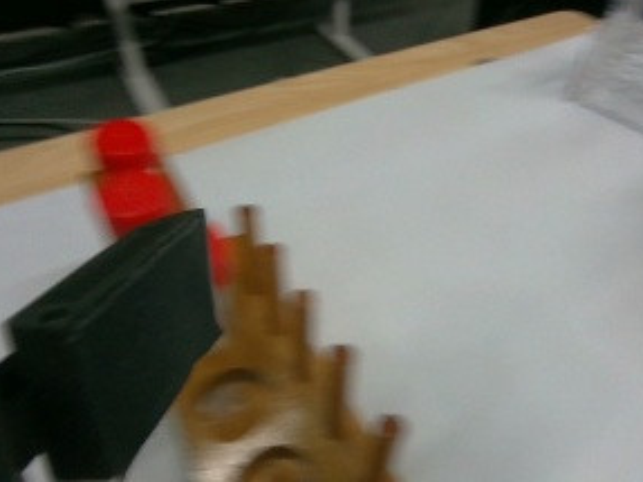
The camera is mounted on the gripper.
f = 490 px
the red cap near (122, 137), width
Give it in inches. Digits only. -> 0.7
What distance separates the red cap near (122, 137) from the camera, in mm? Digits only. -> 160
